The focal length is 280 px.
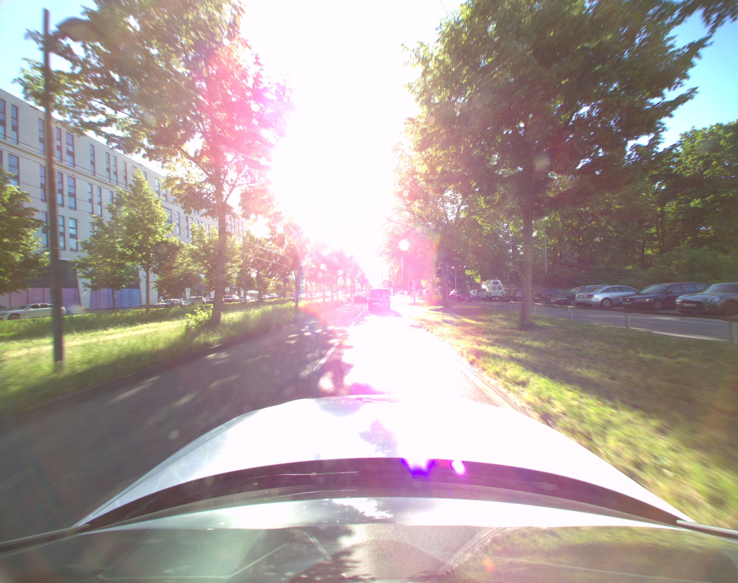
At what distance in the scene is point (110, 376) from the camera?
463 centimetres

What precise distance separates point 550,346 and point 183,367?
8299 mm

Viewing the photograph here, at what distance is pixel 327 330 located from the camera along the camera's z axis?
36.9 ft

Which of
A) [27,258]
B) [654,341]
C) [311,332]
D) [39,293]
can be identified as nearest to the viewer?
[654,341]

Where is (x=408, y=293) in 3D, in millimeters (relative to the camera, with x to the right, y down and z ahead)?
(7325, 746, 58366)

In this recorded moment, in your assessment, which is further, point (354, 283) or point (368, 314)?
point (354, 283)

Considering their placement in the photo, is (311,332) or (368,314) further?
(368,314)

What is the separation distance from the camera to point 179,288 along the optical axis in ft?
128

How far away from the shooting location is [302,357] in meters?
6.51

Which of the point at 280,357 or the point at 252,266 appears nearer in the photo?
the point at 280,357

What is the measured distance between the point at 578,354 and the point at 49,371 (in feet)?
32.7

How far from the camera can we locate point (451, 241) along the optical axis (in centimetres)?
1986

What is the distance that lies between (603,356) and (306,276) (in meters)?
63.0

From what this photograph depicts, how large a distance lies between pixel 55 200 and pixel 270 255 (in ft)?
116

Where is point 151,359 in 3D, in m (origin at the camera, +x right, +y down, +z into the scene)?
(-4.45, 1.38, 5.52)

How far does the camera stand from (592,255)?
40.8 metres

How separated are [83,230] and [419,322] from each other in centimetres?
5206

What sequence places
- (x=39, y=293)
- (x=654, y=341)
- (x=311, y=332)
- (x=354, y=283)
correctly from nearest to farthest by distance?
(x=654, y=341) → (x=311, y=332) → (x=39, y=293) → (x=354, y=283)

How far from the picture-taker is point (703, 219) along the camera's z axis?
3301 cm

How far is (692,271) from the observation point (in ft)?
67.5

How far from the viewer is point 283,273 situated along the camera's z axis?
49.5 meters

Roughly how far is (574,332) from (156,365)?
10.5 m

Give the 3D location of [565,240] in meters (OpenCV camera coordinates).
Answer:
(28.24, -7.13, 40.64)
